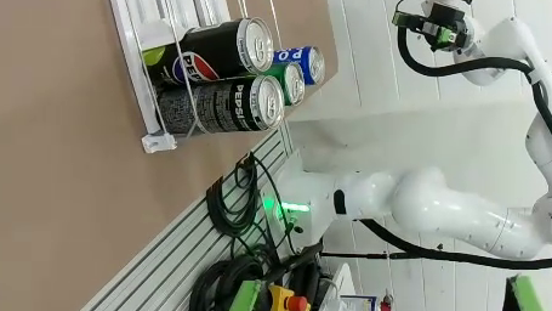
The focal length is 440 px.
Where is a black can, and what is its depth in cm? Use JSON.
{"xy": [238, 105], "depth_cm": 41.7}
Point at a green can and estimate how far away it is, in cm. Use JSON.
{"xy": [289, 74], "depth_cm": 49.0}
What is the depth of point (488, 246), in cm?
86.3
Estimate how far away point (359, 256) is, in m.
2.214
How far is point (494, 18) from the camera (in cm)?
169.3
